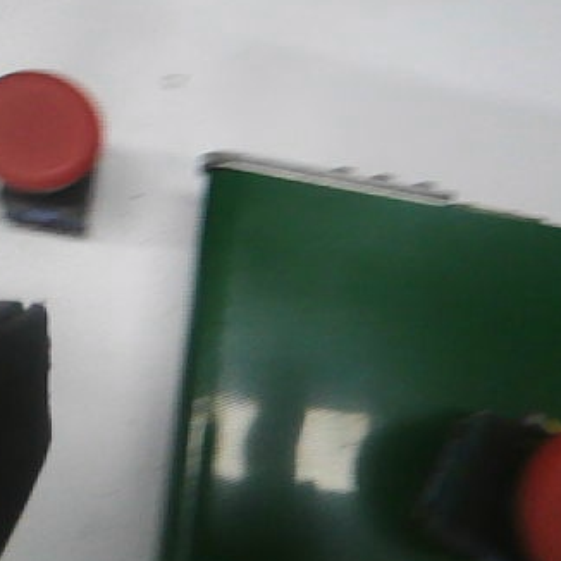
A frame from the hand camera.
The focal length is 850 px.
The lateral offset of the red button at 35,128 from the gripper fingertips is 3.4 inches to the left.
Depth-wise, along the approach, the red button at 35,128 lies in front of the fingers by 5.6 inches.
